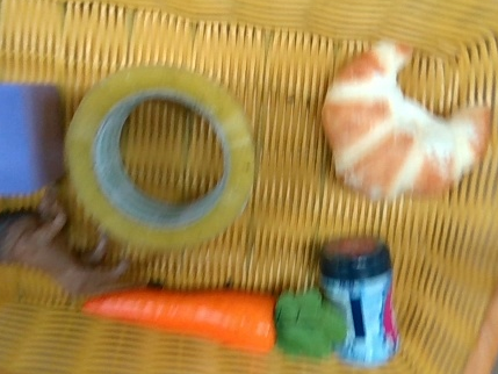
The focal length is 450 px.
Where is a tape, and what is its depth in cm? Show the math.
Location: (144, 221)
Endpoints: (66, 158), (253, 158)
Size in the image = 253 − 66 = 187 px
Real size ≈ 11.2 cm
Distance = focal length × real size / size in the image = 450 × 11.2 / 187 = 27.0 cm
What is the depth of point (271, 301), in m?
0.320
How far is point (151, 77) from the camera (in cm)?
25.2
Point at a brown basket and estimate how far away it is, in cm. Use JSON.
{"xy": [266, 22], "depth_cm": 27.8}
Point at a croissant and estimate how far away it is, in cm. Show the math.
Location: (395, 150)
Endpoints: (333, 81), (459, 179)
Size in the image = √((459 − 333)² + (179 − 81)²) = 160 px
Real size ≈ 9.5 cm
Distance = focal length × real size / size in the image = 450 × 9.5 / 160 = 26.7 cm
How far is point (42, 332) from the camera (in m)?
0.326
